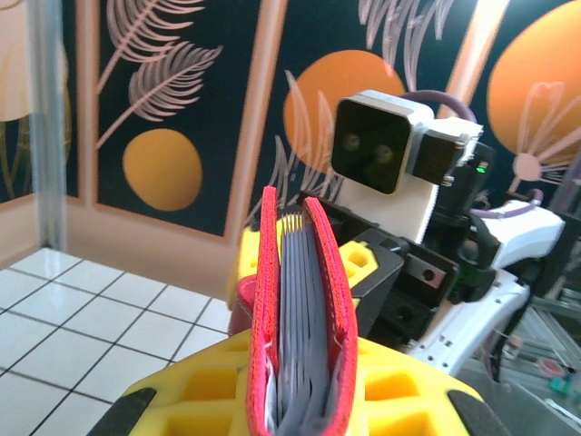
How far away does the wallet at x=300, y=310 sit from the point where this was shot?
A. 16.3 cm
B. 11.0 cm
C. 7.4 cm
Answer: C.
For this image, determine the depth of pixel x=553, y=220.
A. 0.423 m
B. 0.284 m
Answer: A.
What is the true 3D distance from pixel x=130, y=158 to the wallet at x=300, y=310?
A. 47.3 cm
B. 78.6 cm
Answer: B.
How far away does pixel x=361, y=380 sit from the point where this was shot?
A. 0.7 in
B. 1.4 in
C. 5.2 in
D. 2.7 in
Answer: D.
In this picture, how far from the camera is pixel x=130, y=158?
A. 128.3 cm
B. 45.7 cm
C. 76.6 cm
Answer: C.
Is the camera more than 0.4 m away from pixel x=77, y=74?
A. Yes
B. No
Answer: A.
